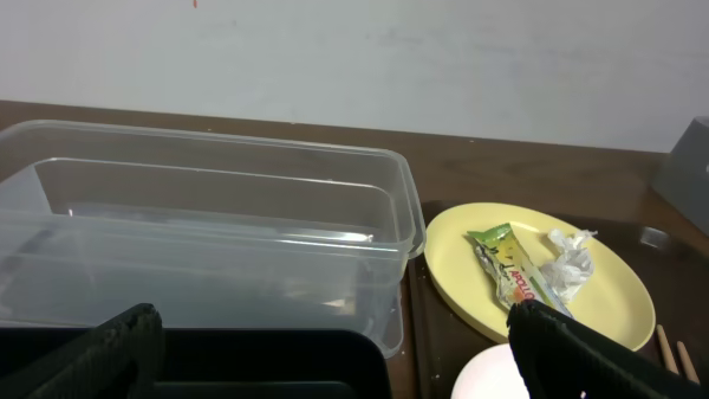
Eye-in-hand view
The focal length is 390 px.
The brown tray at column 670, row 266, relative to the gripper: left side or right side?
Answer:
right
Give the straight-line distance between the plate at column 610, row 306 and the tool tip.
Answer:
roughly 328mm
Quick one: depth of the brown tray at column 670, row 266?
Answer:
roughly 376mm
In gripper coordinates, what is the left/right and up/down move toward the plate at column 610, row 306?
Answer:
231mm right; 157mm down
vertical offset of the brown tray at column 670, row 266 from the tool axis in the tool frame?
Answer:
165mm down
